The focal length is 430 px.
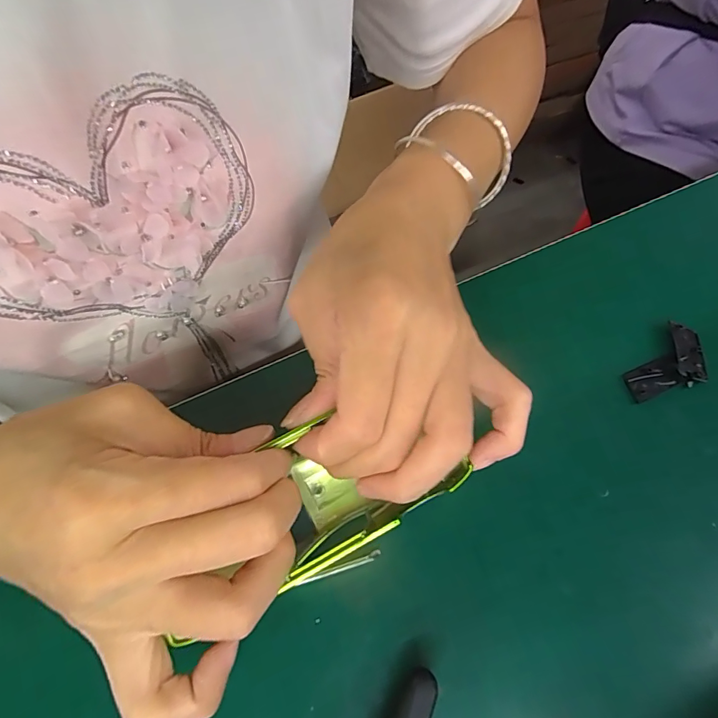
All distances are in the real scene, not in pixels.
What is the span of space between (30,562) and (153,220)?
0.14 m

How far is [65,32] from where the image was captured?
0.14m

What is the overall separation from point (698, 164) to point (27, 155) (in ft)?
1.93

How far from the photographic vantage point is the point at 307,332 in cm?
18.6

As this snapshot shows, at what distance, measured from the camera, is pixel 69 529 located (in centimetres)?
12.8

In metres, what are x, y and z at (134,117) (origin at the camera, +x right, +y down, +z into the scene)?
(-0.084, -0.092, 0.171)

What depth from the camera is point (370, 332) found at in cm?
14.4

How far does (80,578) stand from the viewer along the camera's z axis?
13.2cm

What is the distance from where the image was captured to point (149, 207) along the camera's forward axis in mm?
190

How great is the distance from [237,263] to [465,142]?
0.14 m

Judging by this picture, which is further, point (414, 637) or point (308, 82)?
point (308, 82)

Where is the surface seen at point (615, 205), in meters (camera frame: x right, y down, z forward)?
(0.323, -0.192, 0.508)

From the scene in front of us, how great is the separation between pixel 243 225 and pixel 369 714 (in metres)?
0.22

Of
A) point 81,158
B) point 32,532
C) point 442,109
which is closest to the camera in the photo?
point 32,532

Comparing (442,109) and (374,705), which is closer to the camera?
(374,705)

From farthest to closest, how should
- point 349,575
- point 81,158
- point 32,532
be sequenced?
point 349,575 > point 81,158 > point 32,532

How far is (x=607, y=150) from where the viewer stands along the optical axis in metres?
0.53

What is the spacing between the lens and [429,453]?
0.502ft

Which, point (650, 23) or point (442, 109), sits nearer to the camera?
point (442, 109)

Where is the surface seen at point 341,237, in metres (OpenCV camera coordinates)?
(-0.006, -0.050, 0.177)

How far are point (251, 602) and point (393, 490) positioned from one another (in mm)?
59

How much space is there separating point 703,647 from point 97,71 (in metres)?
0.31

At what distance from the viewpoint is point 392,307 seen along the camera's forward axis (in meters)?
0.14
